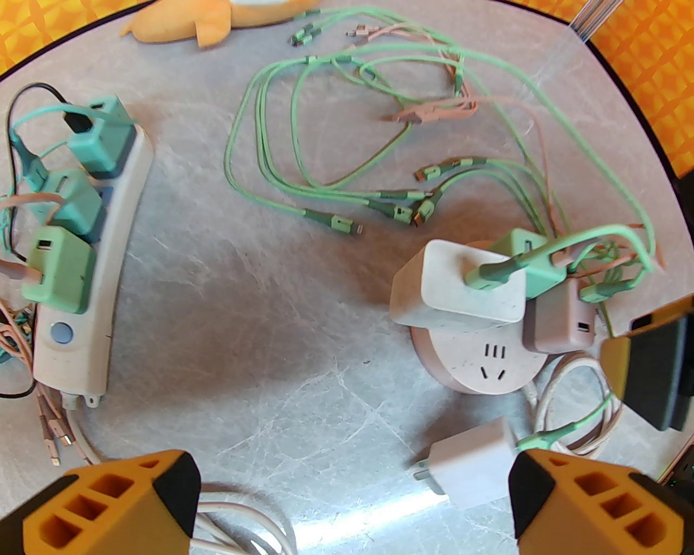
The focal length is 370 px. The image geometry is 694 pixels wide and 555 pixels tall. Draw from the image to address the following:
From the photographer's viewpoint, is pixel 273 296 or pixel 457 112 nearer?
pixel 273 296

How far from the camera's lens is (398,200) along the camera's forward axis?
0.26m

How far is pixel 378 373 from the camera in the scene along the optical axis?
22.5cm

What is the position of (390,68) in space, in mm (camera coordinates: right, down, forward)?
(44, -207, 290)

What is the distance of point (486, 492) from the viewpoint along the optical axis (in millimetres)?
183

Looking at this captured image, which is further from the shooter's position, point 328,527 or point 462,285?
point 328,527

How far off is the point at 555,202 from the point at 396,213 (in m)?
0.17

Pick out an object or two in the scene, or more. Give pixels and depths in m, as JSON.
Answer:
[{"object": "power strip", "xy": [125, 228], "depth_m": 0.207}, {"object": "plush toy", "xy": [184, 21], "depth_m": 0.225}]

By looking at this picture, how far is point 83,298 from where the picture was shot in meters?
0.17

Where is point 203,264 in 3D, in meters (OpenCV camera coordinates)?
(-0.091, -0.016, 0.223)

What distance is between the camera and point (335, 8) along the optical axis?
1.003ft

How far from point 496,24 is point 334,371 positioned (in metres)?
0.48

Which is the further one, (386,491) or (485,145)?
(485,145)

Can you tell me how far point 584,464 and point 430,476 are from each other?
161mm

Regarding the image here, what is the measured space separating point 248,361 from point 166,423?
69 mm

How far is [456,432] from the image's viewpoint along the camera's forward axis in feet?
0.74

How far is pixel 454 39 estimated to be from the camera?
32.3cm

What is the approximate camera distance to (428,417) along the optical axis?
0.22 metres
